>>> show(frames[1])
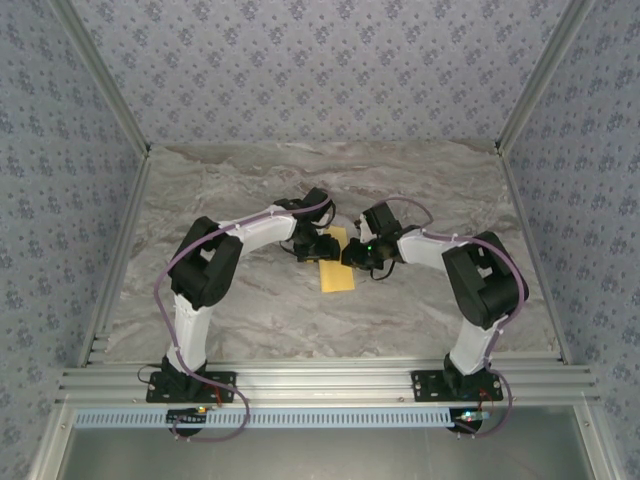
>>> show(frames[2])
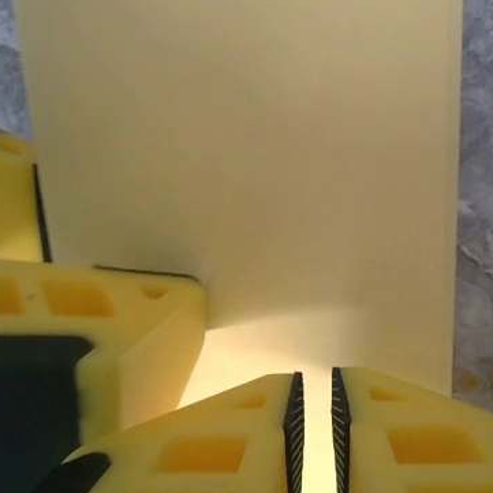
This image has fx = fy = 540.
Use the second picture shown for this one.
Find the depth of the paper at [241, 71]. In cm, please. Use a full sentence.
The image puts the paper at [241, 71] at a depth of 9.4 cm.

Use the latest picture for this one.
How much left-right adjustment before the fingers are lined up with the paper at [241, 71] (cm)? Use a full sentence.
The lateral shift required before the jaws line up with the paper at [241, 71] is 1.3 cm left.

